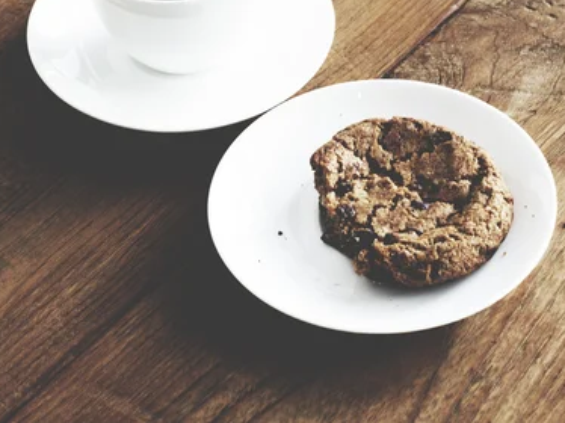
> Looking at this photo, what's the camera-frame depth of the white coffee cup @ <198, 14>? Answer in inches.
approximately 29.6 inches
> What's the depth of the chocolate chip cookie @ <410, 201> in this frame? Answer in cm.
approximately 71.9 centimetres
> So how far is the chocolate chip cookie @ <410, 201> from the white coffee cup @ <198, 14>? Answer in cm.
approximately 12.6 centimetres
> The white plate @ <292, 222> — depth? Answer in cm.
approximately 72.9 centimetres
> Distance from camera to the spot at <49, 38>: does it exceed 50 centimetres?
yes
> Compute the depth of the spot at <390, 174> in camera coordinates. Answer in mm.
approximately 731 millimetres
